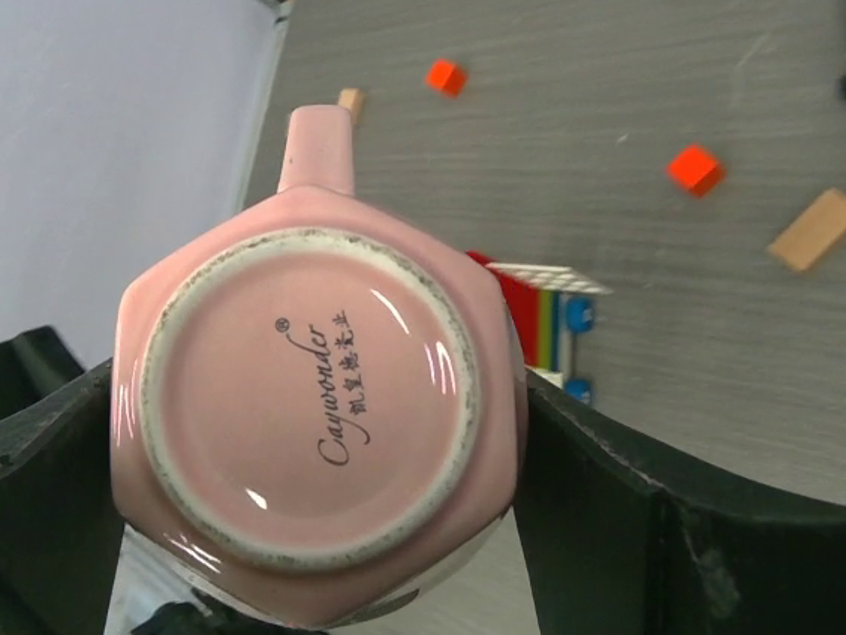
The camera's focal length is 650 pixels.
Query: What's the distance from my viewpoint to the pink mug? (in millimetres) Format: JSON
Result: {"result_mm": 96}
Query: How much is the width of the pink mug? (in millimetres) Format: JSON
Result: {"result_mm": 65}
